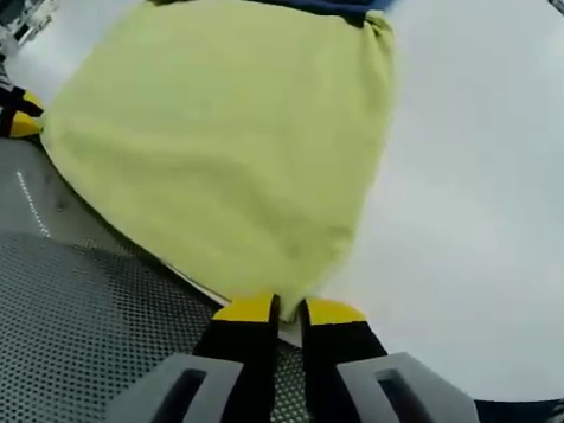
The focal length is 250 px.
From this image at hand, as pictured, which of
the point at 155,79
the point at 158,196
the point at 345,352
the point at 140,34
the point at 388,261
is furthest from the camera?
the point at 140,34

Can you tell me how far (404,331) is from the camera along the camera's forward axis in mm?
110

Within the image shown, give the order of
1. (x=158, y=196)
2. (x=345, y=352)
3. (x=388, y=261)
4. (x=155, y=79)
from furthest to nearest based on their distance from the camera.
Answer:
(x=155, y=79) > (x=158, y=196) > (x=388, y=261) > (x=345, y=352)

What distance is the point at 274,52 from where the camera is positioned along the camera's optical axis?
158 mm

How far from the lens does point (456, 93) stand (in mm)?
144

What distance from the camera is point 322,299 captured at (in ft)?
0.39

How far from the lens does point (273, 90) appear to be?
0.482 ft

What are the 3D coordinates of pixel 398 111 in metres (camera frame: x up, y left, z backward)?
(0.064, -0.077, -0.143)

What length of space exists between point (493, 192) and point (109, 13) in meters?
0.57

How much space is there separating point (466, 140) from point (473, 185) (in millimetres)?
34

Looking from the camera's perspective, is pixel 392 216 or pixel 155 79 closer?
pixel 392 216

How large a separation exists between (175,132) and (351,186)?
11.5 centimetres

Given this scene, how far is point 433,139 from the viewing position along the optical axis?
13.6 centimetres

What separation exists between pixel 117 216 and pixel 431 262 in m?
0.20

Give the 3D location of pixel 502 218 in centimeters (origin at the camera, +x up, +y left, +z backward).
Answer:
(-0.9, -14.3, -11.6)

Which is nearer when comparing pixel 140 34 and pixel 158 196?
pixel 158 196

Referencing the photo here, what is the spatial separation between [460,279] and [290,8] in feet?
0.86

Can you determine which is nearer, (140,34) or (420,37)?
(420,37)

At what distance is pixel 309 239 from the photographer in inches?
4.96

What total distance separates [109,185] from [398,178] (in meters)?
0.20

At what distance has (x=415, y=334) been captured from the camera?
0.356ft

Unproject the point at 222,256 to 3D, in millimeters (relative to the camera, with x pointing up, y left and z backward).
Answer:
(-25, 32, -132)

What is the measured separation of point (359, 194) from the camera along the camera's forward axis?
129mm
